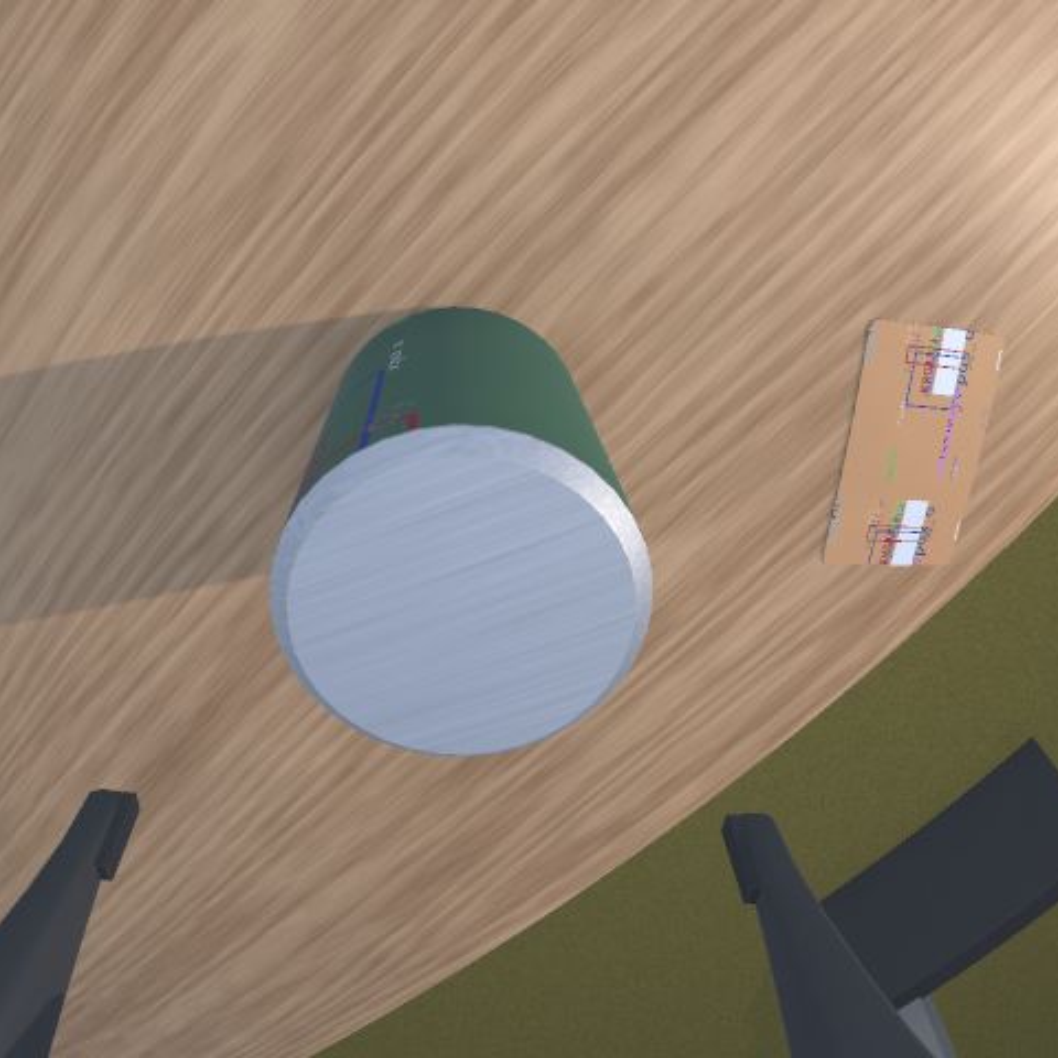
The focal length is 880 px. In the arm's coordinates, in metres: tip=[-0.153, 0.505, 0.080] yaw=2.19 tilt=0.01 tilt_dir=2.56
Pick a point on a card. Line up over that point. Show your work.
Card: at (913, 444)
Where the gripper would land: (433, 701)
Gap right in the picture ≈ 0.156 m
Gap up in the picture ≈ 0.021 m
Picture right, in the arm's axes = (cos(yaw), sin(yaw)) = (cos(2.19), sin(2.19)) = (-0.580, 0.814)
Picture up, in the arm's axes = (-sin(yaw), cos(yaw)) = (-0.814, -0.580)
Move = gap right * picture right + gap up * picture up = 0.156 * (-0.580, 0.814) + 0.021 * (-0.814, -0.580) = (-0.108, 0.115) m
Goal = tip + move = (-0.153, 0.505) + (-0.108, 0.115) = (-0.261, 0.620) m
Distance to move = sqrt((-0.108)^2 + 0.115^2) = 0.158 m
Lined up before moving (within 0.02 m)? 0.158 >= 0.02, so no
